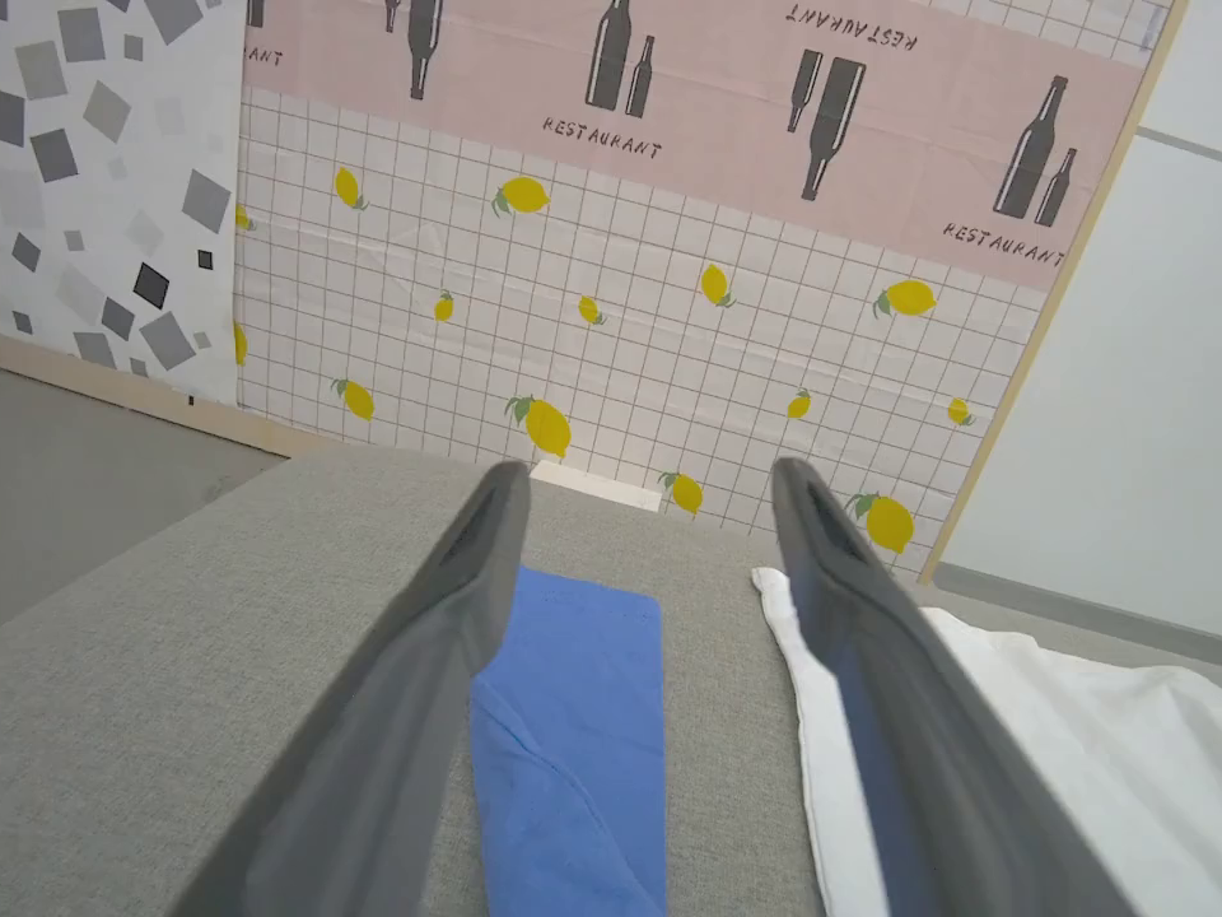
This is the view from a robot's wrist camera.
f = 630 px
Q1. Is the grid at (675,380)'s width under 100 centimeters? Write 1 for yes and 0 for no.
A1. 1

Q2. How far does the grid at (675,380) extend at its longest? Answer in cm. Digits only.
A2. 124.9

